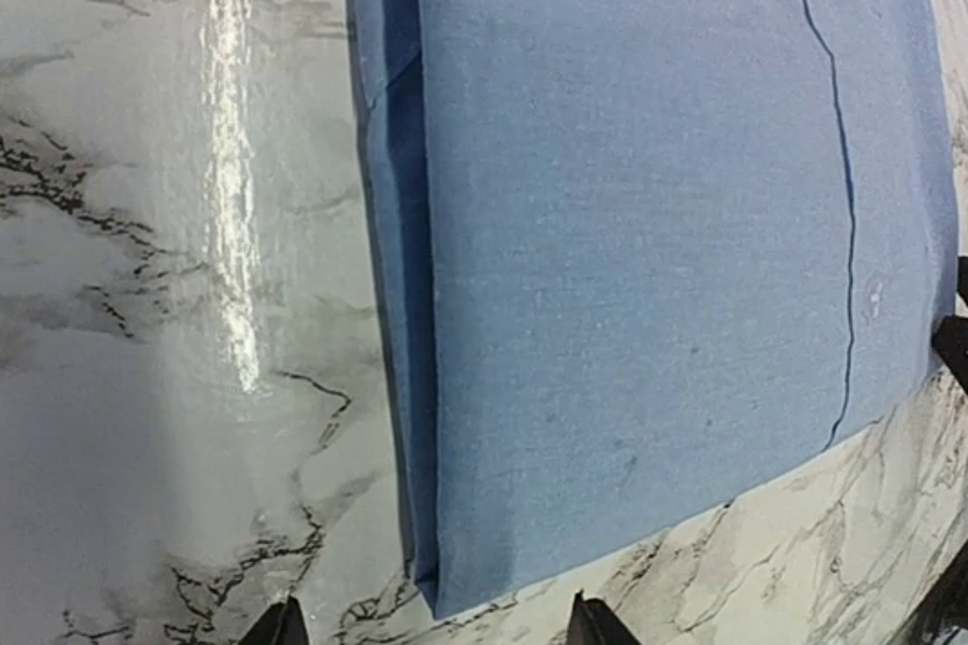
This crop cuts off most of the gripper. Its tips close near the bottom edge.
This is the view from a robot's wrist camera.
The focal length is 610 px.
### Is the blue cloth @ (660,140) right of the gripper or left of it?
right

### what is distance of the blue cloth @ (660,140) to the camera
A rough figure will do. Don't use digits.
eleven centimetres

